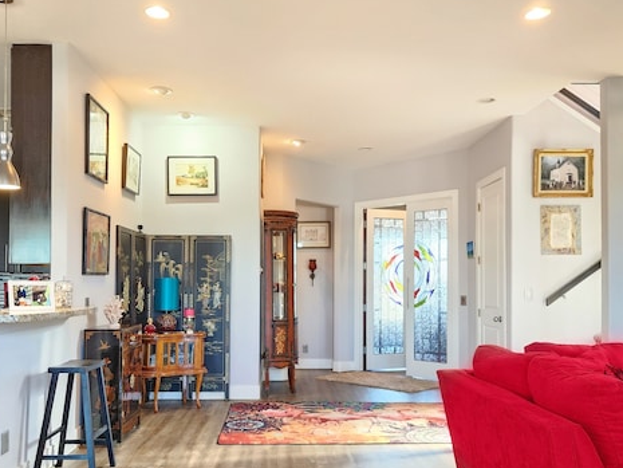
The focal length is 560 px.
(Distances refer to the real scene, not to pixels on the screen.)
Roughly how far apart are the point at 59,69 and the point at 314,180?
408 centimetres

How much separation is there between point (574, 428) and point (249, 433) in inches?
113

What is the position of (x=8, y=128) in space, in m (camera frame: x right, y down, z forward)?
(-1.99, -0.69, 3.66)

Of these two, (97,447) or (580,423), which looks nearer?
(580,423)

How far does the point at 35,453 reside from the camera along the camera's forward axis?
132 inches

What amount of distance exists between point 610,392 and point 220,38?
3.03 meters

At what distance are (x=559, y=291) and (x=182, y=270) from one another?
3.66 m

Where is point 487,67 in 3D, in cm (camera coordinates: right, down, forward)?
(131, -123, 423)

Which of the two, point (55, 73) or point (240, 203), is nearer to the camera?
point (55, 73)

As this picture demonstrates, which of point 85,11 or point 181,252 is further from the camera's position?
point 181,252

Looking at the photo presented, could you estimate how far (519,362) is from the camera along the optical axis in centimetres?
263

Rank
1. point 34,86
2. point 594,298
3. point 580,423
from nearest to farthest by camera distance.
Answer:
point 580,423, point 34,86, point 594,298

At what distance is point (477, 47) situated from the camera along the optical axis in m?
3.88

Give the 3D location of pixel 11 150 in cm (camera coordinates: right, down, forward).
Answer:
(-188, -52, 349)

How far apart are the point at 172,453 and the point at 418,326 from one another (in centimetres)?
419

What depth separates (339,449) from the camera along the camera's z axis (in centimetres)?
397

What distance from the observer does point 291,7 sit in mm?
3295

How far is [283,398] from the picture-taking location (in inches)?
227

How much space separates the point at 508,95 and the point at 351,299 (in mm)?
3705

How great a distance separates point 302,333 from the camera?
8015mm

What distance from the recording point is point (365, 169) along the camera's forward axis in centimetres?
791

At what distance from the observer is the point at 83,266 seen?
13.3ft

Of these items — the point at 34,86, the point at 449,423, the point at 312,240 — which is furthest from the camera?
the point at 312,240
